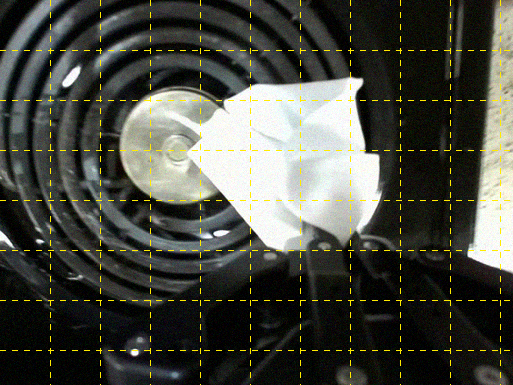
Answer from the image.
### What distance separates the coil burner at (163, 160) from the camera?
roughly 0.205m

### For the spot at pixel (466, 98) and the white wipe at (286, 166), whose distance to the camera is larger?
the spot at pixel (466, 98)

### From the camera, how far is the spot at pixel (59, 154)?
roughly 0.202m

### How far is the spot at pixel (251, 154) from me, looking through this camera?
roughly 0.152m

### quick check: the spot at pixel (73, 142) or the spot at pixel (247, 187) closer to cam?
the spot at pixel (247, 187)

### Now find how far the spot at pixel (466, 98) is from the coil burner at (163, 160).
roughly 0.168m

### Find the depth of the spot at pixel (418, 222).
roughly 0.234m

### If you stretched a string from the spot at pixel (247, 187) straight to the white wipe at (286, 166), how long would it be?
roughly 0.019m

